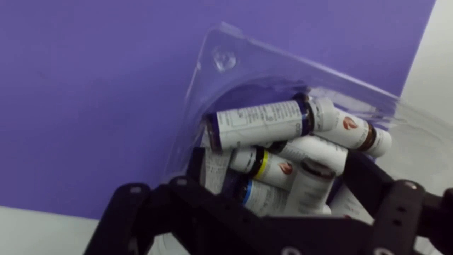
Operator: Please tell me how long the bottle at column 242, row 126 is.
A: 37 cm B: 81 cm C: 8 cm D: 17 cm
Robot: C
Operator: Let me know whether the bottle at column 242, row 126 exceeds 1 cm in width.
A: Yes B: No
Robot: A
